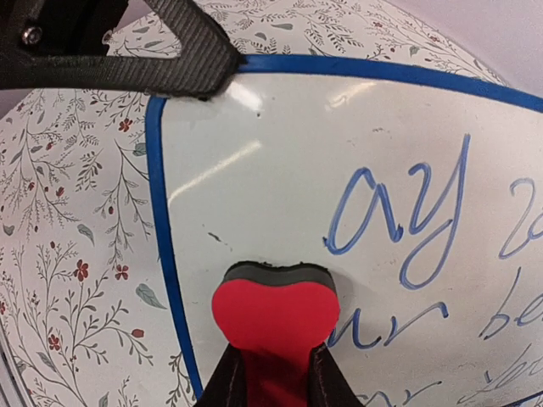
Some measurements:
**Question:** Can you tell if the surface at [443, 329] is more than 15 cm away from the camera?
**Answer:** No.

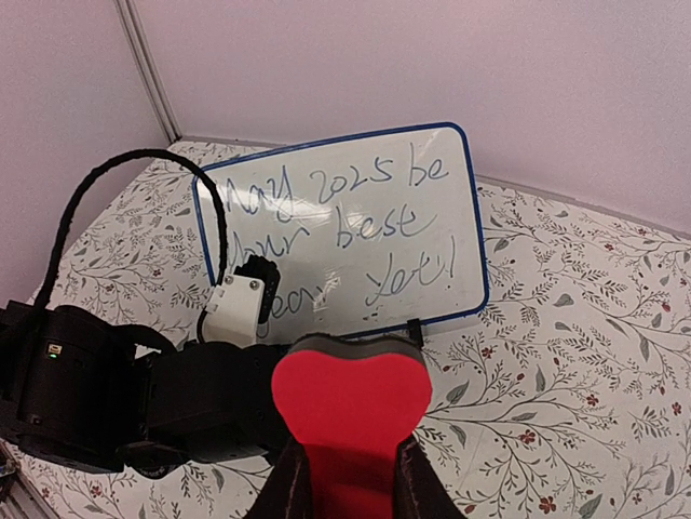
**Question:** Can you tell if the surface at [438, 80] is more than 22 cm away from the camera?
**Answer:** Yes.

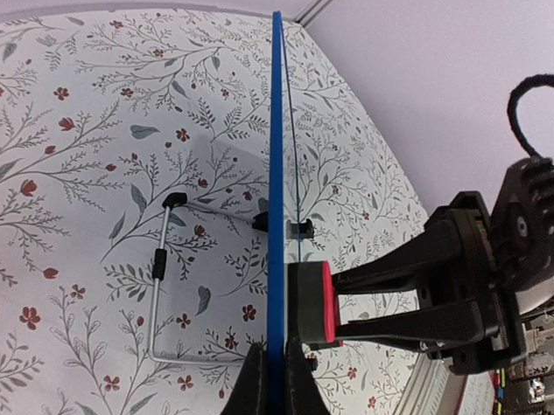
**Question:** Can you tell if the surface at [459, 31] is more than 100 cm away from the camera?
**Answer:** No.

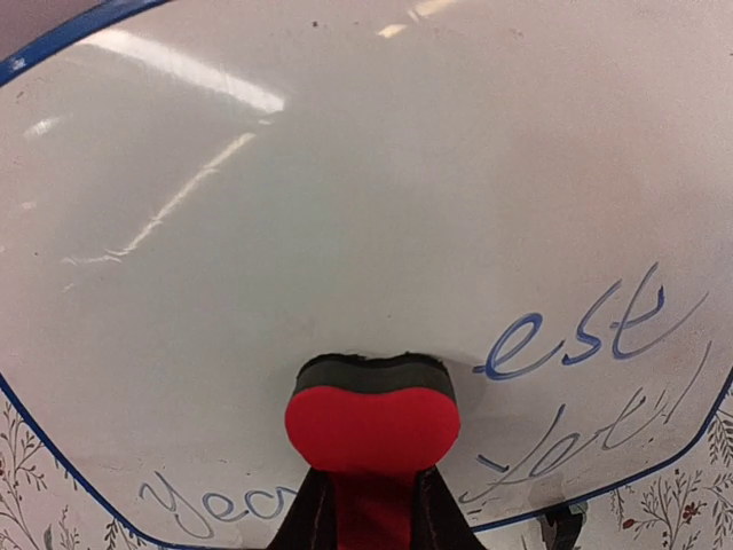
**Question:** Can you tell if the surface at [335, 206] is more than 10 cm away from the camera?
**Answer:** No.

